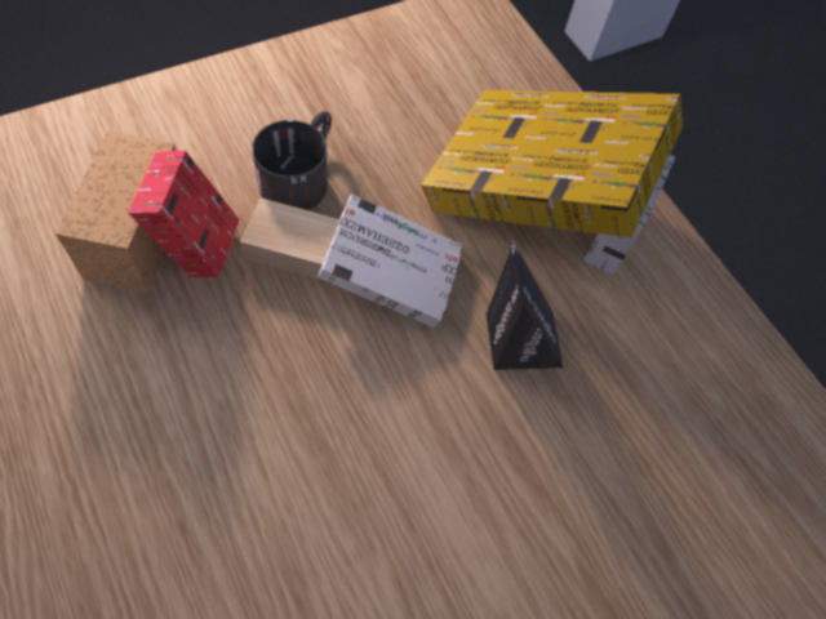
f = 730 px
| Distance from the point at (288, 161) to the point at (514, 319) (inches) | 12.4 |
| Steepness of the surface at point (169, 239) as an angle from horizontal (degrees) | 90 |
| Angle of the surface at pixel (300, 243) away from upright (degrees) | 90 |
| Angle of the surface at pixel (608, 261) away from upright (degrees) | 0 |
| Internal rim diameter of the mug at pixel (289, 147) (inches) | 2.7 |
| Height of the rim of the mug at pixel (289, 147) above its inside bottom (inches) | 2.0 |
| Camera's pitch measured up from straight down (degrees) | 29 |
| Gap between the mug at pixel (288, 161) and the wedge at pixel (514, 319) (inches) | 8.1 |
